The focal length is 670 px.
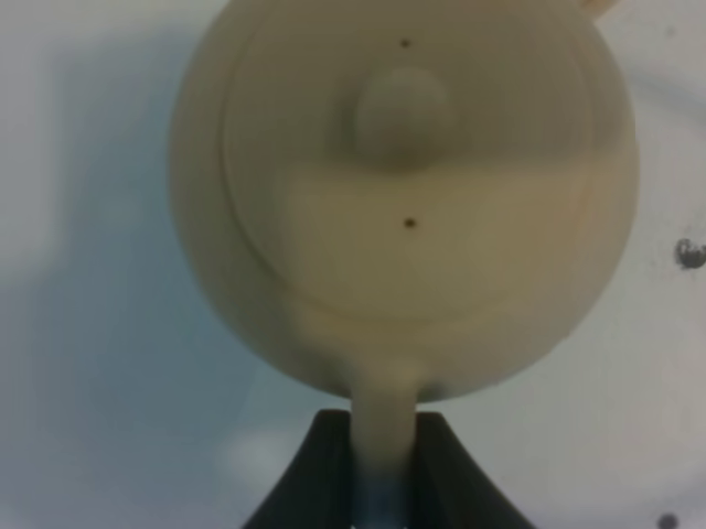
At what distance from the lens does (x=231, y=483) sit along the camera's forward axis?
243 millimetres

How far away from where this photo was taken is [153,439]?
0.809 ft

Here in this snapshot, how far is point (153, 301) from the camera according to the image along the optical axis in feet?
0.802

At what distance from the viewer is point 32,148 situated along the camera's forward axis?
0.248 metres

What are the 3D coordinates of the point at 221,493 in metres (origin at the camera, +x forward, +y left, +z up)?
(0.243, 0.047, -0.084)

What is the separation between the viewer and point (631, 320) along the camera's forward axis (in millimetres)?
218

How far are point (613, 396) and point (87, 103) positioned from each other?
0.687 ft

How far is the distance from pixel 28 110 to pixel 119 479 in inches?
5.50

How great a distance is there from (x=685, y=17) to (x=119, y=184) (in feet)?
0.650

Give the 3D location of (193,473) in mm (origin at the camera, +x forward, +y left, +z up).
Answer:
(244, 57, -77)

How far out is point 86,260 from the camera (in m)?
0.248

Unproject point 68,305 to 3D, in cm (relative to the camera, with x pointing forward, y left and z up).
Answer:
(25.0, 10.5, -1.7)

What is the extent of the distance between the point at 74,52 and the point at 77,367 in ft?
0.379

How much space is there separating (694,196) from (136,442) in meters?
0.209

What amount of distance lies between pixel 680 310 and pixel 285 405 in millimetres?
135

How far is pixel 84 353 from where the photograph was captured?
0.819ft

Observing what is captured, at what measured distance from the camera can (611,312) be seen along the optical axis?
0.219 m

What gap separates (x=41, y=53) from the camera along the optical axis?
0.247m
